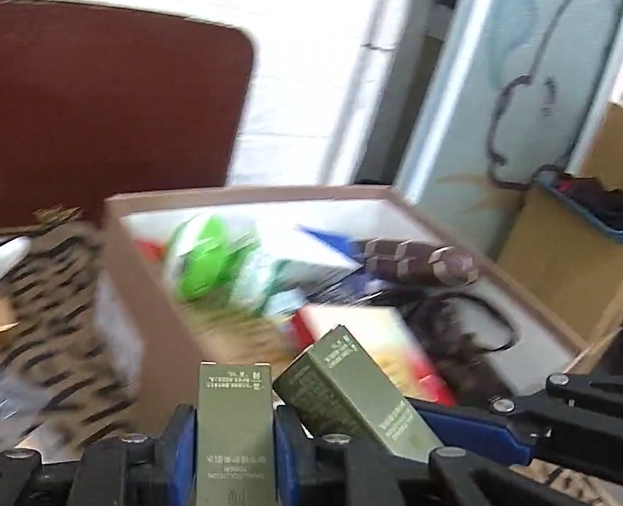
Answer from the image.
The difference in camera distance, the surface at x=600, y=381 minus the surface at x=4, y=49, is -20.2 cm.
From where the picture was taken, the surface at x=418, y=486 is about 8.9 cm away.
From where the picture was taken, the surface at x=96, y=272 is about 44.0 cm away.
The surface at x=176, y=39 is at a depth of 46.8 cm.
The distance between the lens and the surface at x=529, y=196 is 116.9 cm.
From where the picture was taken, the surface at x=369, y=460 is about 8.9 cm away.
